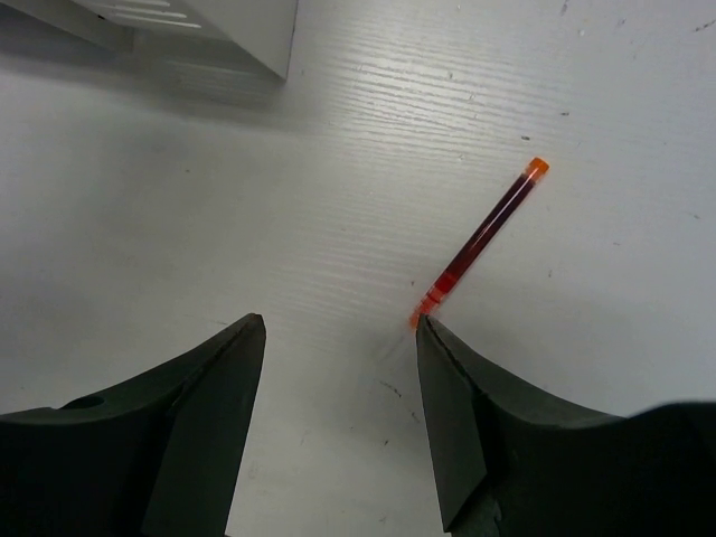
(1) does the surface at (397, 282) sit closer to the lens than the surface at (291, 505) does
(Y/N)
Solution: Y.
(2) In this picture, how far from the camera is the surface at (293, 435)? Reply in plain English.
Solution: By my estimate, the surface at (293, 435) is 11.2 in from the camera.
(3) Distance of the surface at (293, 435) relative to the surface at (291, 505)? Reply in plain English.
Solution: The vector from the surface at (291, 505) to the surface at (293, 435) has a length of 2.1 in.
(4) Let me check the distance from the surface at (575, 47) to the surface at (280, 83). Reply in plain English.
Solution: The vector from the surface at (575, 47) to the surface at (280, 83) has a length of 6.1 in.
